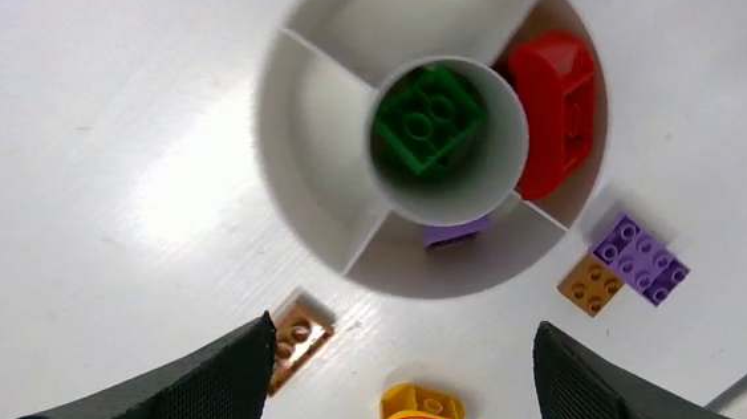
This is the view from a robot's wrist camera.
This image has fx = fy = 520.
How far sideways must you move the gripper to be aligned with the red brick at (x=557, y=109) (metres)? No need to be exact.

It comes to 0.06 metres to the right.

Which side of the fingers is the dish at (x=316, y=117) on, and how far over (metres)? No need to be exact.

0.05 metres to the left, approximately.

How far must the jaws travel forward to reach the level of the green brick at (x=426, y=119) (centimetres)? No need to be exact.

Estimated 11 centimetres.

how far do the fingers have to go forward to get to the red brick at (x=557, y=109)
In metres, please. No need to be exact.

Roughly 0.09 metres.

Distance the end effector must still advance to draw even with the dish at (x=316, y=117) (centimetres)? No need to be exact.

Still 16 centimetres.

